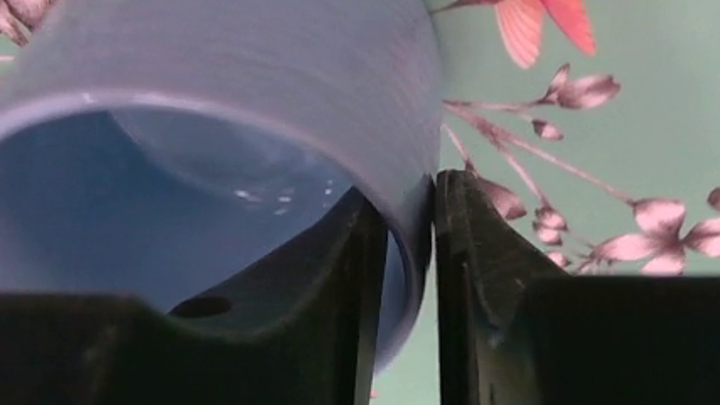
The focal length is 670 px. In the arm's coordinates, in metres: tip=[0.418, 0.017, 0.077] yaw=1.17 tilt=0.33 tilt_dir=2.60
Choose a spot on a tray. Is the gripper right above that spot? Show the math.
Tray: pixel (677, 124)
Where the gripper would land: (412, 180)
Error right in the image ≈ 0.088 m
Error up in the image ≈ -0.025 m (measured in the arm's xy plane; from this camera angle, the point appears above the landing spot)
Image right, in the arm's axes = (cos(yaw), sin(yaw)) = (cos(1.17), sin(1.17)) = (0.390, 0.921)
Image up, in the arm's axes = (-sin(yaw), cos(yaw)) = (-0.921, 0.390)
Move = error right × image right + error up × image up = 0.088 × (0.390, 0.921) + (-0.025) × (-0.921, 0.390) = (0.057, 0.071) m
New position = tip + move = (0.418, 0.017) + (0.057, 0.071) = (0.475, 0.088) m
Length of the move = √(0.057² + 0.071²) = 0.091 m
Lined up (within 0.02 m)? 0.091 ≥ 0.02, so no
